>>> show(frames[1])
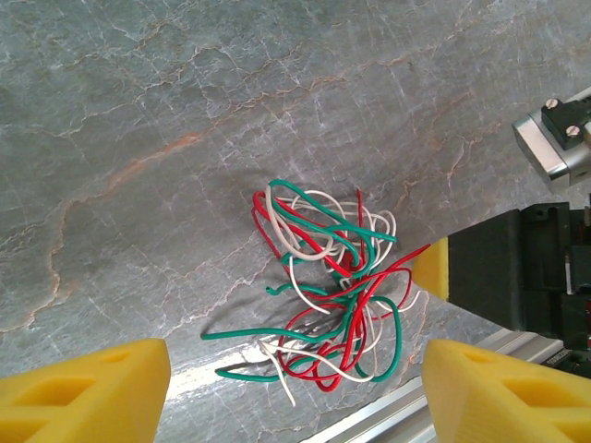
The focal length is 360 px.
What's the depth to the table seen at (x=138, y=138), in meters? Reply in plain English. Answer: The table seen at (x=138, y=138) sits 0.185 m from the camera.
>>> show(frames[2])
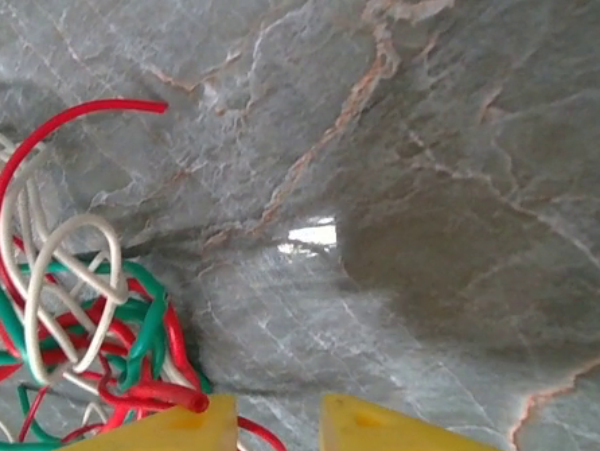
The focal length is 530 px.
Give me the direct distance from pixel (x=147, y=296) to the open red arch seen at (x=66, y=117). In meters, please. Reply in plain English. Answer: Pixel (x=147, y=296) and the open red arch seen at (x=66, y=117) are 0.041 m apart.
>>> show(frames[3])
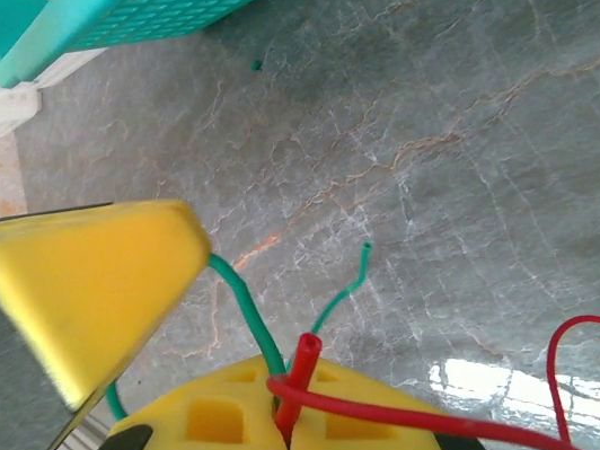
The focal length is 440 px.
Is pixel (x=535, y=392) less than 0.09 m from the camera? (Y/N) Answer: N
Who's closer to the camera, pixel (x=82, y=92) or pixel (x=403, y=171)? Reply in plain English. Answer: From the camera's viewpoint, the closer of pixel (x=82, y=92) and pixel (x=403, y=171) is pixel (x=403, y=171).
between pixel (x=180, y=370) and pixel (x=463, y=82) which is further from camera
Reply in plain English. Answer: Between pixel (x=180, y=370) and pixel (x=463, y=82), the more distant from the lens is pixel (x=180, y=370).
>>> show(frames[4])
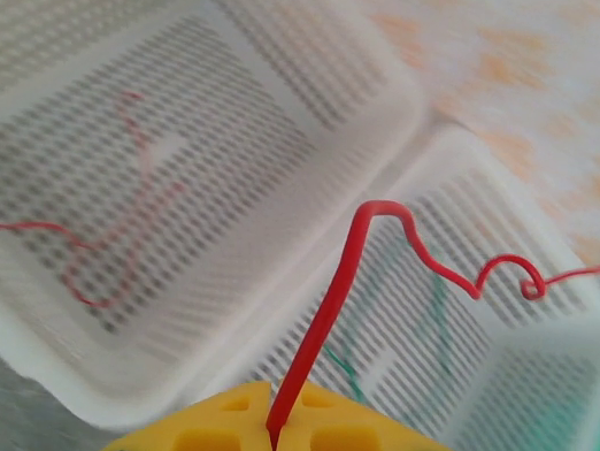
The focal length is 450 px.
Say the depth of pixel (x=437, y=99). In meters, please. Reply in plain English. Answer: The estimated depth of pixel (x=437, y=99) from the camera is 0.418 m.
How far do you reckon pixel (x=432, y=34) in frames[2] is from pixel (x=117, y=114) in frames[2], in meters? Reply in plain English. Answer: Pixel (x=432, y=34) in frames[2] and pixel (x=117, y=114) in frames[2] are 0.065 m apart.
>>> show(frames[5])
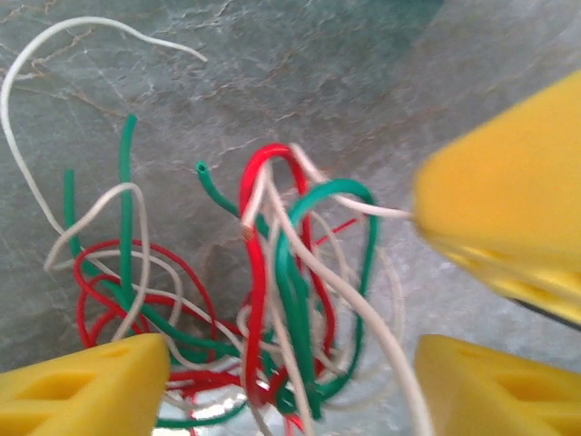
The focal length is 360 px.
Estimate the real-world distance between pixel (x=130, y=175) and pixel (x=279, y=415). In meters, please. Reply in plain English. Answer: From pixel (x=130, y=175) to pixel (x=279, y=415) it is 0.118 m.
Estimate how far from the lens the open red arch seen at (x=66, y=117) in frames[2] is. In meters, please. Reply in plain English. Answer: The camera sees the open red arch seen at (x=66, y=117) in frames[2] at a depth of 0.104 m.
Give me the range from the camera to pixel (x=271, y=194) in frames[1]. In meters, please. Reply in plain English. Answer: Looking through the camera, pixel (x=271, y=194) in frames[1] is about 0.207 m away.
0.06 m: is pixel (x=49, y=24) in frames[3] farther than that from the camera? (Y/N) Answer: Y
